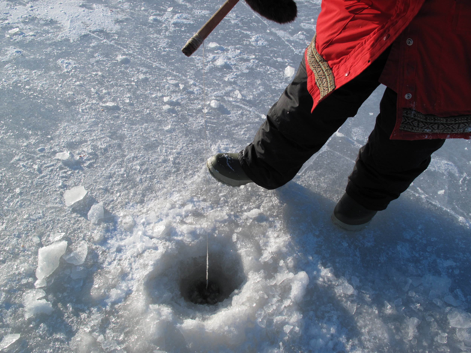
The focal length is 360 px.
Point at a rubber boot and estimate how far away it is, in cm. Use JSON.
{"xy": [351, 214], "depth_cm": 111.5}
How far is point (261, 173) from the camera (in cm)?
113.0
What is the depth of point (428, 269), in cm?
109.2
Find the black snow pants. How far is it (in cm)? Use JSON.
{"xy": [320, 124], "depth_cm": 95.7}
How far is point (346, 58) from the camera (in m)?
0.829
